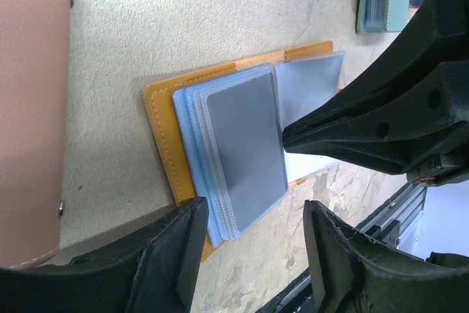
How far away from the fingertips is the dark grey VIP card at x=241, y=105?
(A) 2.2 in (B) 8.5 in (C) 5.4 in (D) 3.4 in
A
